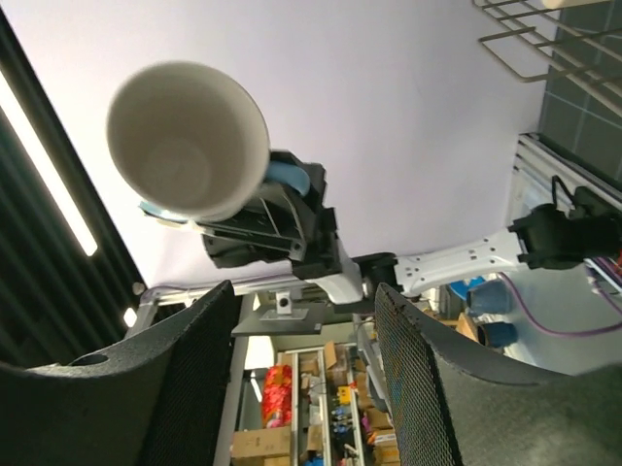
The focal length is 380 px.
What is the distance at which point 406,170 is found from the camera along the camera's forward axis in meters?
0.842

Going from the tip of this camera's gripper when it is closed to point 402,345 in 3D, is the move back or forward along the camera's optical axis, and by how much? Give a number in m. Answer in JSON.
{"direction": "back", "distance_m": 0.051}

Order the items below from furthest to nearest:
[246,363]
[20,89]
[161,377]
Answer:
[246,363] → [20,89] → [161,377]

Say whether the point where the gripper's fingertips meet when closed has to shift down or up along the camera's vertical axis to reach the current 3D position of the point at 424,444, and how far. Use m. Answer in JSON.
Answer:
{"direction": "down", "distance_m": 0.027}

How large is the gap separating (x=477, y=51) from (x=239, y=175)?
0.656m

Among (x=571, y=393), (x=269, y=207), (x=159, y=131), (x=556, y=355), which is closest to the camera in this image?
(x=571, y=393)

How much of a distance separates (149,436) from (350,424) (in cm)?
422.7

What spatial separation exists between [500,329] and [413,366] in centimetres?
97.7

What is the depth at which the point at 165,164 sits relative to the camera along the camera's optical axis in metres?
0.231

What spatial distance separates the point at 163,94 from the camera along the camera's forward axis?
0.685 feet

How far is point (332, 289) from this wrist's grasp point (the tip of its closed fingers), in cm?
42.9

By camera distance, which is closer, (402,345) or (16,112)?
(402,345)

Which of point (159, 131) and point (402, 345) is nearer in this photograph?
point (402, 345)

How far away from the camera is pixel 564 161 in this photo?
2.191ft

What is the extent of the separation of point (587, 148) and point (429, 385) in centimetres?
69.5

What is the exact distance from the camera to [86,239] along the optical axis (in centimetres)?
241.9

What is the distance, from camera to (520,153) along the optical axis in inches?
31.71

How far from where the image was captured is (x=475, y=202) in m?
0.895

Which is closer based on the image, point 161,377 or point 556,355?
point 161,377

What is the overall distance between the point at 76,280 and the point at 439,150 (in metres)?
2.356

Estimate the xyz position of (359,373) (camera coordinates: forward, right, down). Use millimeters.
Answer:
(4242, 521, 1571)

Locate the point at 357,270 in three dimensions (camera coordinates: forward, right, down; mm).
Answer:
(618, 72, 61)

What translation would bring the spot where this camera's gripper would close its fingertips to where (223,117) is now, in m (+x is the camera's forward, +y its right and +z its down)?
(0.079, -0.051, -0.087)

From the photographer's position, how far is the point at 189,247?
92.6 centimetres

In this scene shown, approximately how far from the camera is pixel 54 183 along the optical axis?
2187 mm

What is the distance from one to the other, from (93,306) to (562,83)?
8.953 feet

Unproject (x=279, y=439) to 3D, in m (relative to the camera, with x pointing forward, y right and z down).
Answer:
(3.504, -0.307, 1.916)
